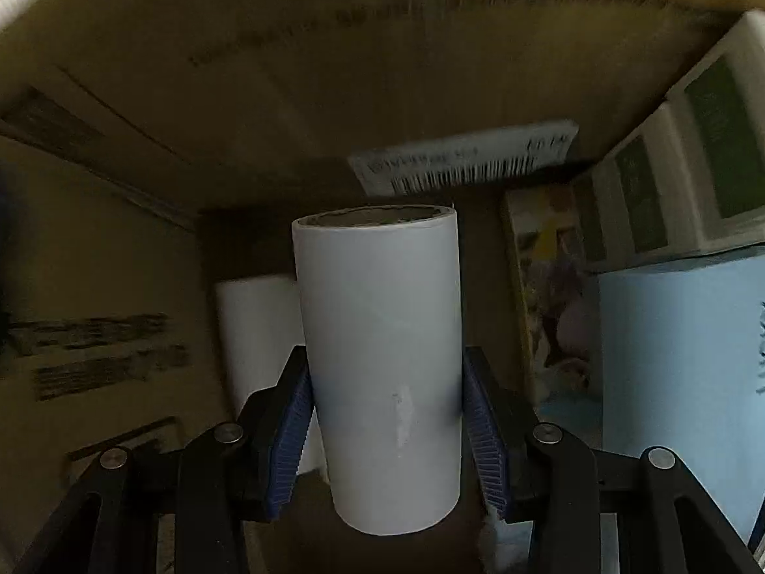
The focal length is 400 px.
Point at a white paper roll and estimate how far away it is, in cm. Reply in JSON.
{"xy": [380, 292], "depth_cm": 9.1}
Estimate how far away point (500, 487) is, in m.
0.067
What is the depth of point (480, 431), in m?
0.087
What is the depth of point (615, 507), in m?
0.058
